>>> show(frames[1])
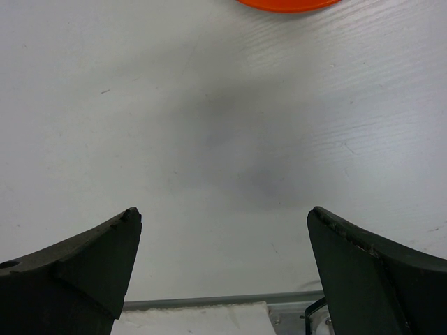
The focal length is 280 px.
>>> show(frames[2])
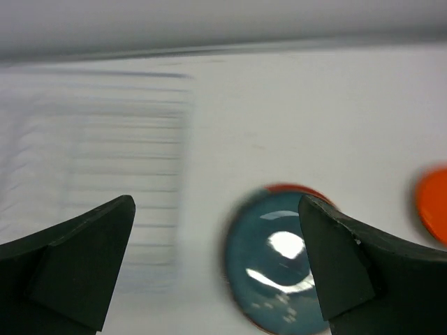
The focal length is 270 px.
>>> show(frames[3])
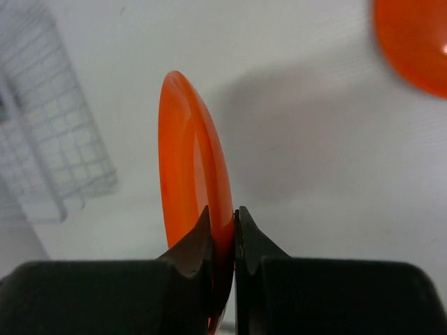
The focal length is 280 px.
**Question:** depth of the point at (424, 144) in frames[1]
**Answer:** Looks like 8.3 in.

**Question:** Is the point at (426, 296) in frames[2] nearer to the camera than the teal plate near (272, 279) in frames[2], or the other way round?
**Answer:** It looks like the point at (426, 296) in frames[2] is nearer.

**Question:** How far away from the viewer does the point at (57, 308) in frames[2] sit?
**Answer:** Roughly 3.3 in from the viewpoint.

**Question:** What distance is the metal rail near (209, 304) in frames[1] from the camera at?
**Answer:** Maybe 13.9 in.

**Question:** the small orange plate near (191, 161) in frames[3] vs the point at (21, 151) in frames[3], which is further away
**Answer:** The point at (21, 151) in frames[3] is further away.

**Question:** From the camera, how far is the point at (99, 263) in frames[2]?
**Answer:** 4.3 in from the camera.

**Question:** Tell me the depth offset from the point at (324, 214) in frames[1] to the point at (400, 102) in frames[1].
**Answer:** The point at (400, 102) in frames[1] is farther by 2.9 in.

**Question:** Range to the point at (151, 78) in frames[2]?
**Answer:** About 20.9 in from the camera.

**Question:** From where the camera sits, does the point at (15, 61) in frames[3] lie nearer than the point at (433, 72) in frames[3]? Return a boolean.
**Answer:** False

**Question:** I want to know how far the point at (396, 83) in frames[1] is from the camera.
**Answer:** Estimated at 7.7 in.

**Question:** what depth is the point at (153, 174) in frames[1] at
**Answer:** Close to 10.9 in.

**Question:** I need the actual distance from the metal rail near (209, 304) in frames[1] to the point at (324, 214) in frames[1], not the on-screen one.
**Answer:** My estimate is 11.1 in.

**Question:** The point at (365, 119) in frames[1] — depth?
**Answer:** Around 8.3 in.

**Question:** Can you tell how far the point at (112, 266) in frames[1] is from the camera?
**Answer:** It's 4.3 in away.

